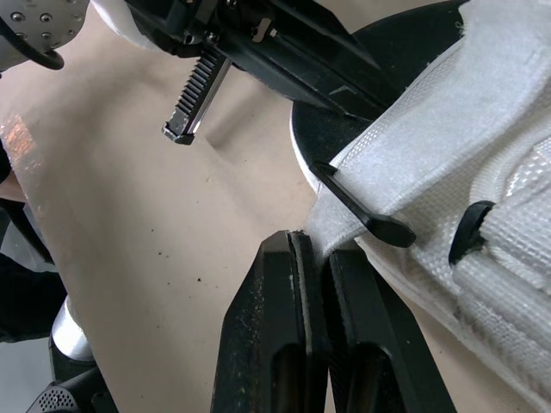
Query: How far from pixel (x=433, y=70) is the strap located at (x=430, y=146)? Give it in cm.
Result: 2.4 centimetres
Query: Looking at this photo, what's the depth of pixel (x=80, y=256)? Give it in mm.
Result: 186 millimetres
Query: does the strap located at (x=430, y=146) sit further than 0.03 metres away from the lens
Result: yep
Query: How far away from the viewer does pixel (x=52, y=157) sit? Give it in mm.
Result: 224 millimetres
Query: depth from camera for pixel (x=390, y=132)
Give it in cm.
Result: 7.7 centimetres
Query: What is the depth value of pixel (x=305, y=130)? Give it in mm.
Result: 129 millimetres
